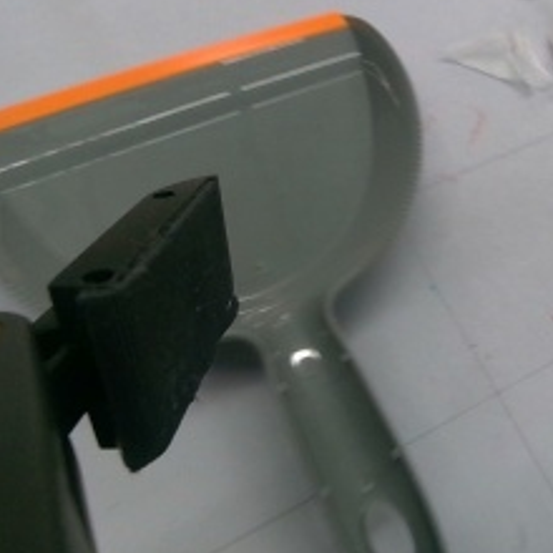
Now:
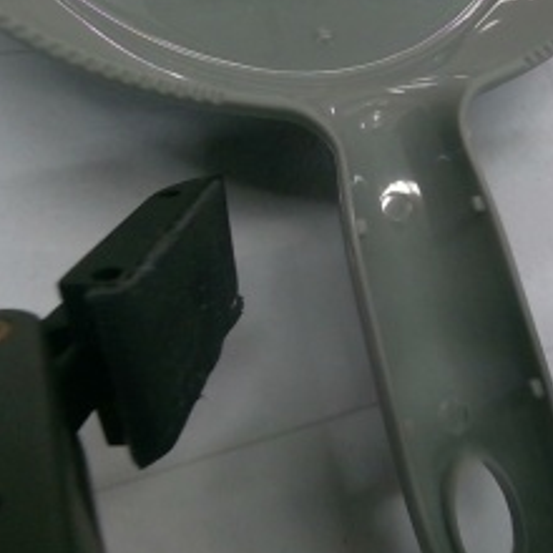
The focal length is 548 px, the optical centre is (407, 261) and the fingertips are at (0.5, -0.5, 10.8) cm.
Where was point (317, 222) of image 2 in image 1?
[253, 395]
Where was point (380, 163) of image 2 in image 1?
[290, 343]
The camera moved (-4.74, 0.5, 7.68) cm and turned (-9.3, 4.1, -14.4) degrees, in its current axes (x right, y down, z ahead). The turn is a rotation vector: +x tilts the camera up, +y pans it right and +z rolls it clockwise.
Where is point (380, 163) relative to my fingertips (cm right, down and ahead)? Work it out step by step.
Same point in image 1: (290, 343)
Lens distortion: small
Without the rotation = (290, 343) rotated by (9.3, -4.1, 14.4) degrees = (244, 218)
Shift in x = 244 - 380 = -136 px
Pixels from centre = 244 - 407 = -163 px
Depth = (focal length * move right - pixels from centre * move ahead) / shift = (548 * (-4.74) - (-163) * 7.68) / (-136) = (-2597.52 - (-1251.84)) / (-136) = -1345.68 / (-136) = 9.9 cm
Right of the camera = (x - centre x) * depth / focal length = (380 - 407) * 9.9 / 548 = -0.5 cm
Down from the camera = (y - centre y) * depth / focal length = (163 - 261) * 9.9 / 548 = -1.8 cm
Offset = (right, down, depth) - fingertips = (-0.5, -1.8, 9.9) - (0.5, -0.5, 10.8) = (-1.0, -1.3, -0.9) cm
Between the fingers? maybe
